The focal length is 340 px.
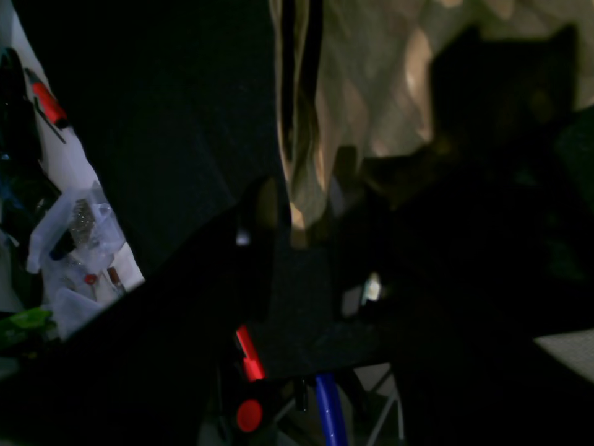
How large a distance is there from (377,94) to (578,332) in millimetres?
125

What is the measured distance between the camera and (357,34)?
0.473ft

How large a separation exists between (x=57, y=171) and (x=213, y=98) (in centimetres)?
40.6

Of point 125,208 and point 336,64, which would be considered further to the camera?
point 125,208

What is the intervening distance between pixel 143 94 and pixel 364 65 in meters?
0.22

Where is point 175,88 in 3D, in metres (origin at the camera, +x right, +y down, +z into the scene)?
(-0.091, -0.101, 0.259)

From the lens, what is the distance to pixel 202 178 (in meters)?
0.27

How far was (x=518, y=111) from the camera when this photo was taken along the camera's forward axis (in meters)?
0.11

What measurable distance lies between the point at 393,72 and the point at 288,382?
0.24m

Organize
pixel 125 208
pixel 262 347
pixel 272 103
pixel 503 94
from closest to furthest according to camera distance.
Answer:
pixel 503 94 → pixel 272 103 → pixel 262 347 → pixel 125 208

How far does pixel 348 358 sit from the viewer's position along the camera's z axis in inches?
8.44

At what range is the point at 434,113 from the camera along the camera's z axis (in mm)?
130

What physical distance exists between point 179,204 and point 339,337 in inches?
7.18

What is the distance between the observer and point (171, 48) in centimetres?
24.8

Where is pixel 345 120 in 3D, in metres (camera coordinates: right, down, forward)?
(0.022, -0.047, 0.154)

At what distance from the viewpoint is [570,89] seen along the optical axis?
102mm

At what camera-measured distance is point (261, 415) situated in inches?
10.66

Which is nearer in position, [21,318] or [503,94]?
[503,94]

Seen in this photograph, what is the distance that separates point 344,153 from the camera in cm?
15.9

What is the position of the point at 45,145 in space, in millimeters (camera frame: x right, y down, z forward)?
(-376, -115, 518)

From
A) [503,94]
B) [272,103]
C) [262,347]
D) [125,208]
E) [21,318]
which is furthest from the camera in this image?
[21,318]

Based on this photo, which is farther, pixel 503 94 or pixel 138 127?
pixel 138 127

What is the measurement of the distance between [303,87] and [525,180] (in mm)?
102
